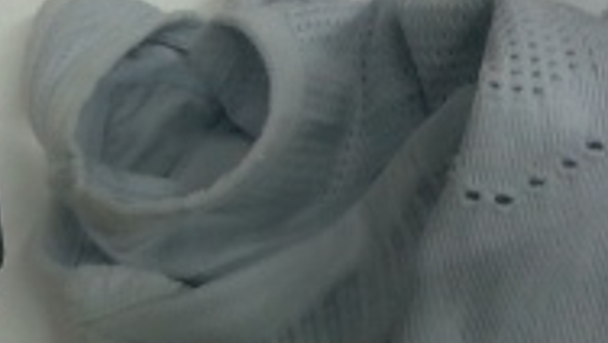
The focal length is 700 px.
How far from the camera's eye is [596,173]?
5.21 inches

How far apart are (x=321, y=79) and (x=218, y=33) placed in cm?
3.7

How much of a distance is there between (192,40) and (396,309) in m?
0.104

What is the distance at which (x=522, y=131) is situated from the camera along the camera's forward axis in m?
0.130

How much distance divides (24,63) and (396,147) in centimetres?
14.0

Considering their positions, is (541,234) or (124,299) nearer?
(541,234)

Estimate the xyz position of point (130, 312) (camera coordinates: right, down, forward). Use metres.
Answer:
(-0.042, 0.034, 0.174)

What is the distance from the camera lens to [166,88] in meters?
0.220

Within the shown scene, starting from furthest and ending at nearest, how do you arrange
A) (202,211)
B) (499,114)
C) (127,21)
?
1. (127,21)
2. (202,211)
3. (499,114)

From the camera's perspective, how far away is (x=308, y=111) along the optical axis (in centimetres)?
18.0

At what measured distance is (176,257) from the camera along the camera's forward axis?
179mm

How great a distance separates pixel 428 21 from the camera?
0.168m

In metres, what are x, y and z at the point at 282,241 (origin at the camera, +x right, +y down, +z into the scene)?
(-0.005, 0.017, 0.179)

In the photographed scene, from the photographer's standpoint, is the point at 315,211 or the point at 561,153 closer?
the point at 561,153

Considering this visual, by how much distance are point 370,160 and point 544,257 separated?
0.055 meters

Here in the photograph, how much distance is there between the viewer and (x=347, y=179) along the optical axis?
0.183m

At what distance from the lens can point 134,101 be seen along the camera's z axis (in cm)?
21.7

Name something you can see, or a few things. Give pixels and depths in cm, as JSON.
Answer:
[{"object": "folds", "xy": [370, 205], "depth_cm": 17.3}]
